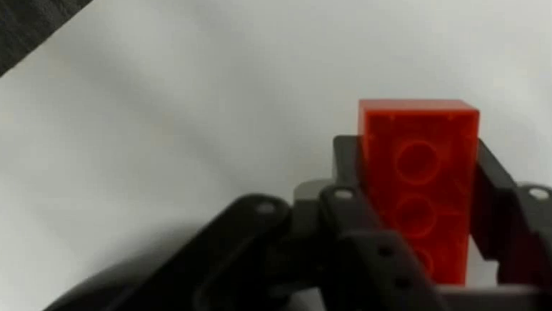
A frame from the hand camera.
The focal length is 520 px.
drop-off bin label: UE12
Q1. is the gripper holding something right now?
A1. yes, it has a red brick between its fingers.

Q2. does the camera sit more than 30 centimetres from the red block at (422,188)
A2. no

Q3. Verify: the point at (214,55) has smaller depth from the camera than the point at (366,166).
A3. no

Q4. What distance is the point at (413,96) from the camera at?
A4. 26.5 centimetres

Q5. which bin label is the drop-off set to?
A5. bin UE12

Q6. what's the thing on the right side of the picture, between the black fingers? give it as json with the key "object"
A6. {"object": "red toy brick"}

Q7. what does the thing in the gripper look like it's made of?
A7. it looks like it's made of shiny plastic.

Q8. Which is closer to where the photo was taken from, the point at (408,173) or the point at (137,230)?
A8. the point at (408,173)

